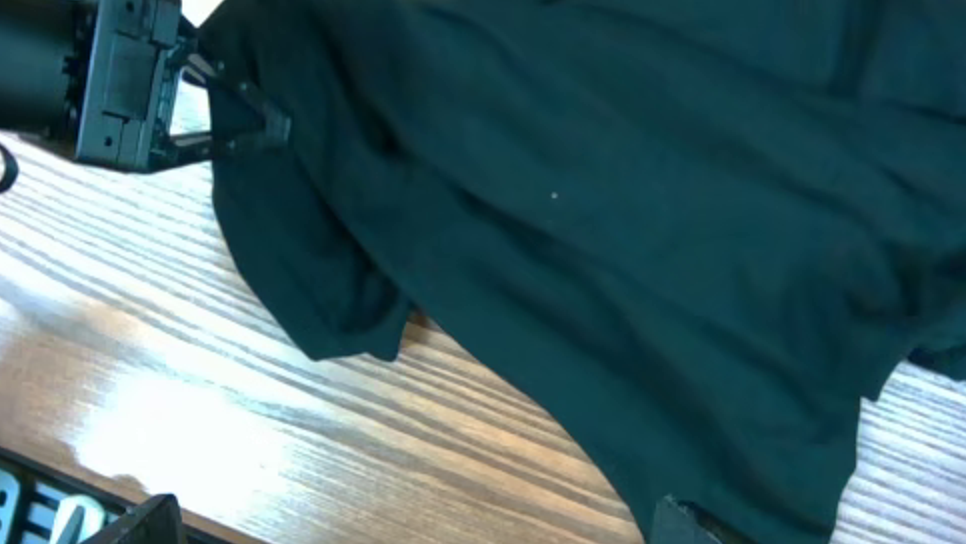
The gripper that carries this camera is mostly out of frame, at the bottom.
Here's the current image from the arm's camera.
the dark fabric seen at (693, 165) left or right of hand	Right.
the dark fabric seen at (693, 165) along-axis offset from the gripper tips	23 centimeters.
